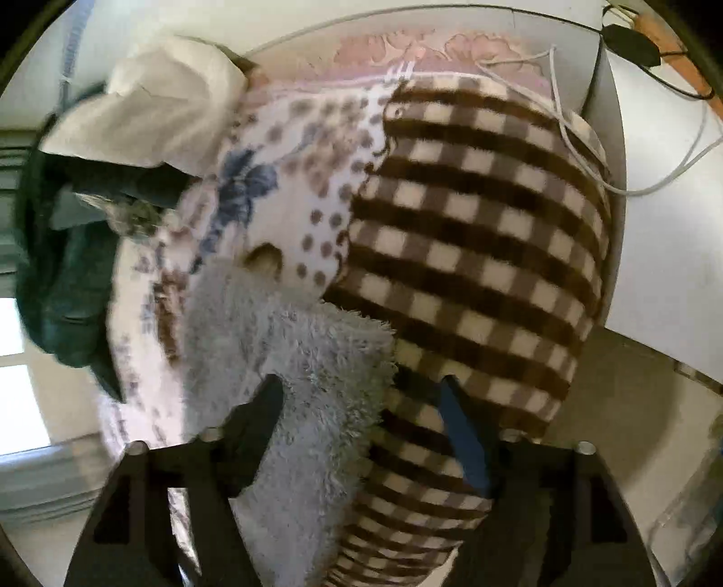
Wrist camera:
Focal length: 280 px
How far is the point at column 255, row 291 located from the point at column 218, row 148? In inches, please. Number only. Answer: 11.0
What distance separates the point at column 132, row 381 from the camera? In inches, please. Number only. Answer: 16.3
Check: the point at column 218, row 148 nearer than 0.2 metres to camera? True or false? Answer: false
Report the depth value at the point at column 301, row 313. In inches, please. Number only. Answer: 7.5
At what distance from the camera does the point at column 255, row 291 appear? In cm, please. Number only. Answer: 21.2
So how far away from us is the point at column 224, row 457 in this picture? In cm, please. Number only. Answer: 7.1
